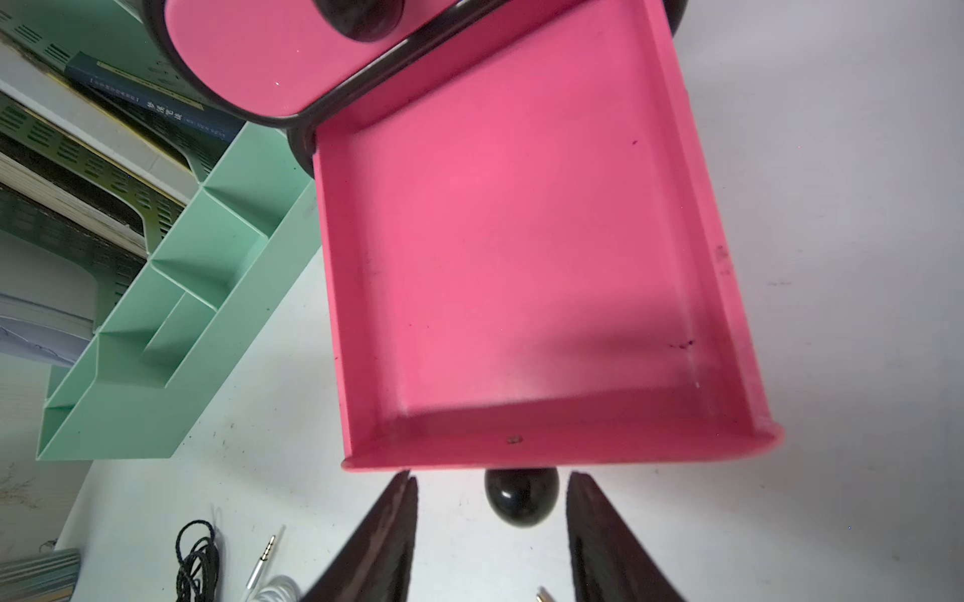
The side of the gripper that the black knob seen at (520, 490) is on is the right.
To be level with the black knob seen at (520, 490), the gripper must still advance 0.02 meters.
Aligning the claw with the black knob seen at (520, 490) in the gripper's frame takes 0.01 meters right and 0.03 meters down.
